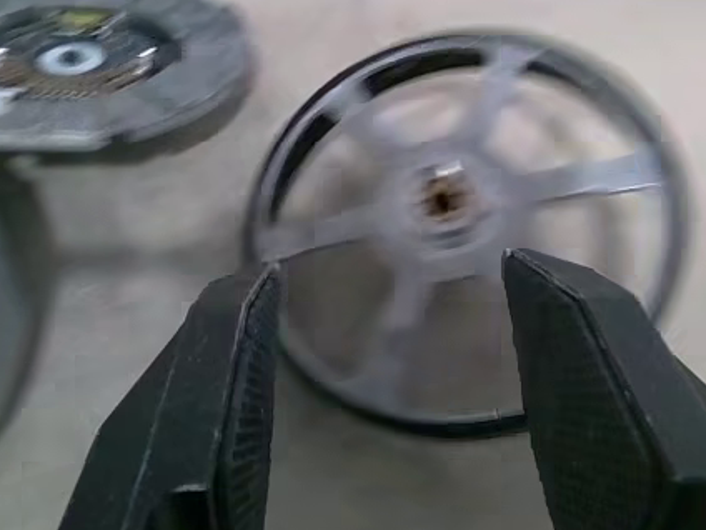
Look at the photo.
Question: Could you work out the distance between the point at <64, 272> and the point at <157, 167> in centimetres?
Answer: 3.6 centimetres

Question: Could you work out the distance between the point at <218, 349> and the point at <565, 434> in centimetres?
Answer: 4.0 centimetres

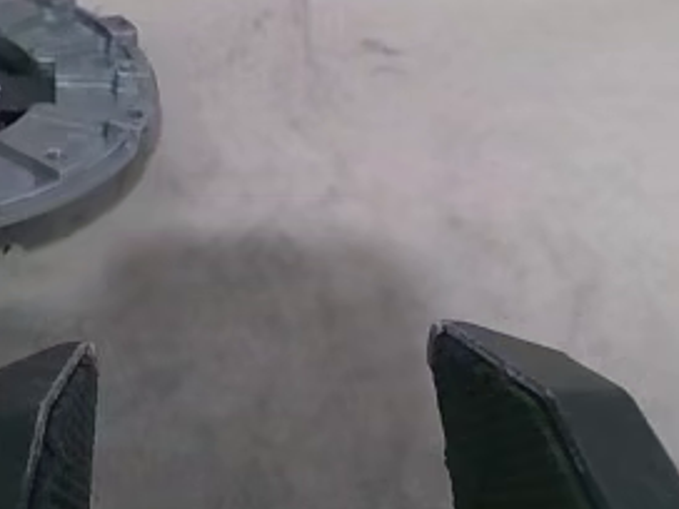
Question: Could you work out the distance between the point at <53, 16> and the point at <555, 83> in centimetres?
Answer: 9.7 centimetres

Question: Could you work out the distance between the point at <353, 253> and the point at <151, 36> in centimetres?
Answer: 6.3 centimetres

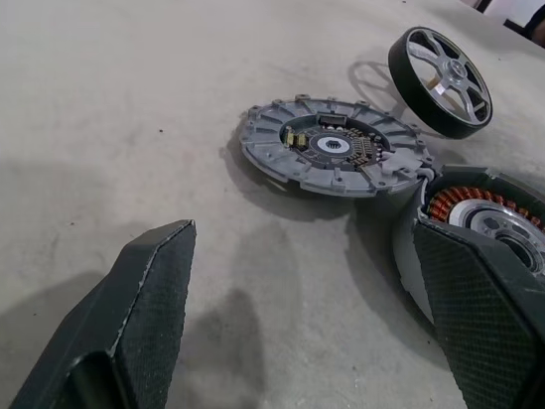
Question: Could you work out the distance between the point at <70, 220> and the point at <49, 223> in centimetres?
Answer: 0.7 centimetres

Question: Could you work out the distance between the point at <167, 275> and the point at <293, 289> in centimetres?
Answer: 6.4 centimetres

